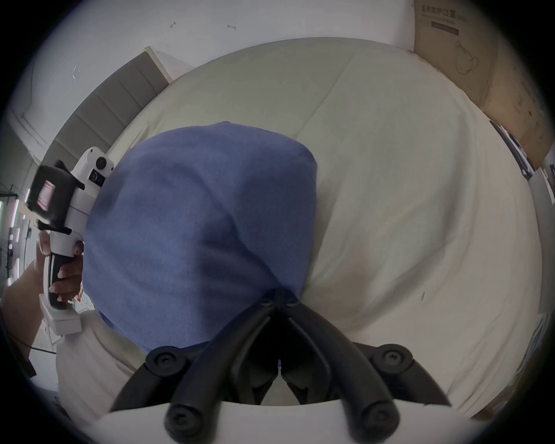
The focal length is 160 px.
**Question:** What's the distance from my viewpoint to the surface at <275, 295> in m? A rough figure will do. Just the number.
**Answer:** 0.09

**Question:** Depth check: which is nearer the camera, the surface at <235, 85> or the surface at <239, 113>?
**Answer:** surface at <239, 113>

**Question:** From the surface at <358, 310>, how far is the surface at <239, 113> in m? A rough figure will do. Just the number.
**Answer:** 0.24

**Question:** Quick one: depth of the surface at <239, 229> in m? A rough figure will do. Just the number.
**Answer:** 0.10

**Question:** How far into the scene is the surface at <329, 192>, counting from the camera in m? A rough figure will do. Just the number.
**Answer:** 0.11

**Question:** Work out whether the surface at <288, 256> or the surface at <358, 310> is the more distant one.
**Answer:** surface at <288, 256>

